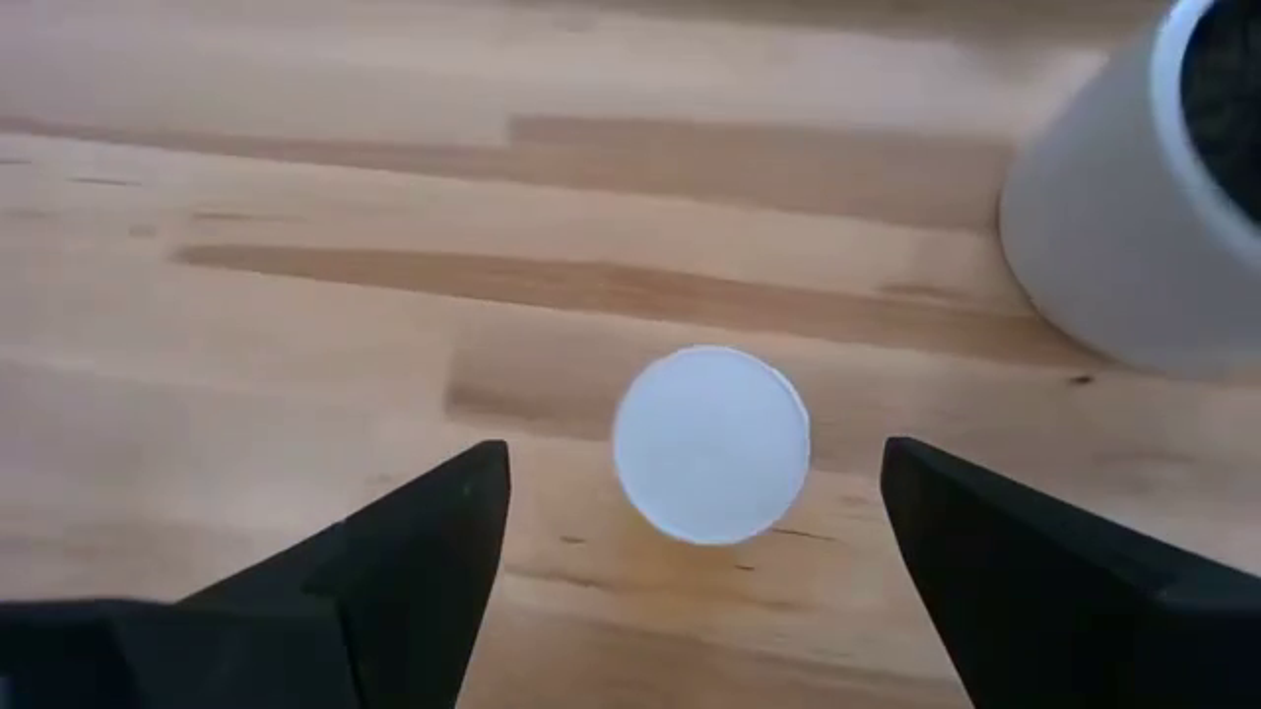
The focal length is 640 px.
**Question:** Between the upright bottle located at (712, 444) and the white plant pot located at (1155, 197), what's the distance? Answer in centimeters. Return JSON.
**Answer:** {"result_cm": 12.0}

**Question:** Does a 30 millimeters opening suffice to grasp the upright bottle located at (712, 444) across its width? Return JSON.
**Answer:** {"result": false}

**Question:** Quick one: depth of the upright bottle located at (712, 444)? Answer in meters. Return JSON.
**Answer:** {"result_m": 0.142}

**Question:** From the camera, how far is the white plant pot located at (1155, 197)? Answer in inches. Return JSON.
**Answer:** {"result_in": 5.9}

